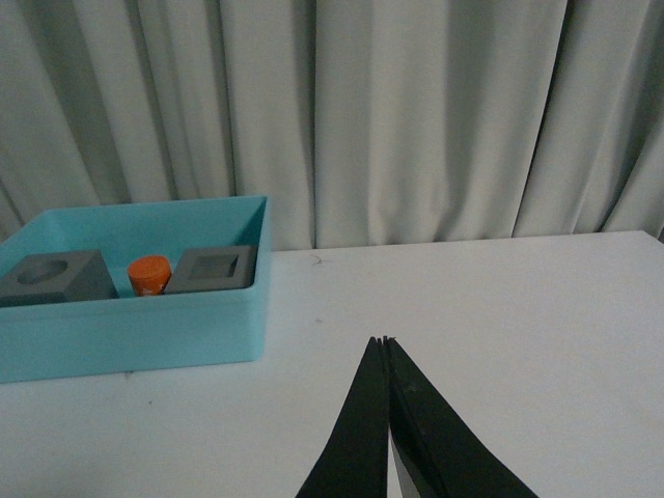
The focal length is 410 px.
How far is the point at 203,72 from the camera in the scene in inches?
20.11

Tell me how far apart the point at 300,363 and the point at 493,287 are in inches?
11.51

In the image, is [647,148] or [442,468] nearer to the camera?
[442,468]

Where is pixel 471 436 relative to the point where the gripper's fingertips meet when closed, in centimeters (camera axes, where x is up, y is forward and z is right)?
(-0.8, -3.3, 1.5)

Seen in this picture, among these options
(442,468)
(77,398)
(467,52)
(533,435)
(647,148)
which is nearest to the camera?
(442,468)

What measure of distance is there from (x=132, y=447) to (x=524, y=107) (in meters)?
0.60

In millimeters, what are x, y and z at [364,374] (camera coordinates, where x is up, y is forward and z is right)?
(-24, 84, 6)

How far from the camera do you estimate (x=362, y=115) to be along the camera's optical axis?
21.36 inches

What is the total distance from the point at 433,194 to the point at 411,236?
78mm

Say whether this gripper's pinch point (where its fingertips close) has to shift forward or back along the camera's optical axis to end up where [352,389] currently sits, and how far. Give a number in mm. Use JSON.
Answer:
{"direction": "back", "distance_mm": 21}

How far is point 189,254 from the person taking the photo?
1.652 ft

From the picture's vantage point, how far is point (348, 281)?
59.3 cm

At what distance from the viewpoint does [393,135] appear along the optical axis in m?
0.58

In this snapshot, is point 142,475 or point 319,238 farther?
point 319,238

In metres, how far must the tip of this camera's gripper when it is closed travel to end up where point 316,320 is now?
0.43

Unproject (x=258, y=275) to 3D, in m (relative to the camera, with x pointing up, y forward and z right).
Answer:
(-0.022, 0.427, -0.076)

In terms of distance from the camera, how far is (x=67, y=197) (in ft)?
1.96

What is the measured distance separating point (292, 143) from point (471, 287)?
0.32 meters

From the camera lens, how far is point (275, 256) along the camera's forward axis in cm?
65.7

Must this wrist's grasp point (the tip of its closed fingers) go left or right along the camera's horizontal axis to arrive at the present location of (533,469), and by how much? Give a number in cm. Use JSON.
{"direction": "right", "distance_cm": 16.5}

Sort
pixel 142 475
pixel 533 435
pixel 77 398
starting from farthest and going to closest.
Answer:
pixel 77 398
pixel 533 435
pixel 142 475

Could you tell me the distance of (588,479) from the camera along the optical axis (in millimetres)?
343

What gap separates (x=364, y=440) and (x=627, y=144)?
725 millimetres

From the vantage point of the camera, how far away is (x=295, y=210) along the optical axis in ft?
2.08

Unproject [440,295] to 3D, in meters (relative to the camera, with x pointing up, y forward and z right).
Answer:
(-0.056, 0.563, 0.147)

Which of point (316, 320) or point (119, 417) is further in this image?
point (316, 320)

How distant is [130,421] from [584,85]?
2.178 ft
